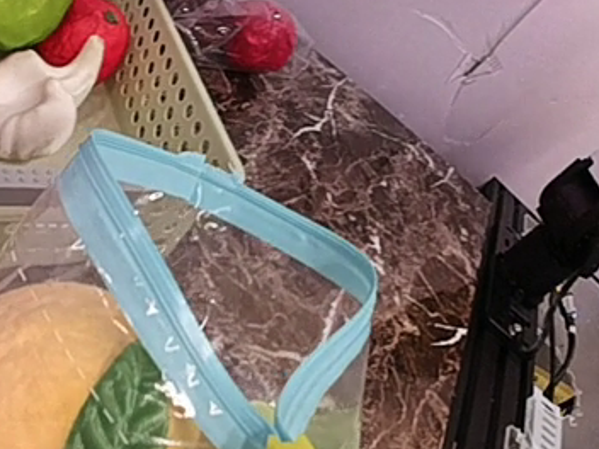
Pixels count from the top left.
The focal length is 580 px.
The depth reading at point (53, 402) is 10 centimeters.
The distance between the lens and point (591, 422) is 51 centimeters.
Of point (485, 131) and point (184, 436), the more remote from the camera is point (485, 131).
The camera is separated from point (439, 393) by 41 centimeters.
